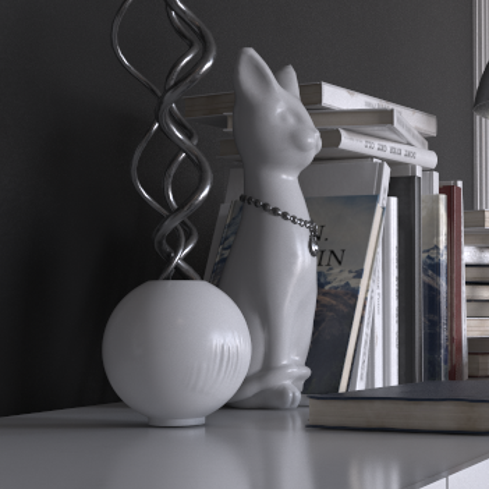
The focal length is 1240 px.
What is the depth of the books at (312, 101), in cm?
170.9
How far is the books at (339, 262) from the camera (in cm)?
156.1
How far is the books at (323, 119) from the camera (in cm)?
170.0
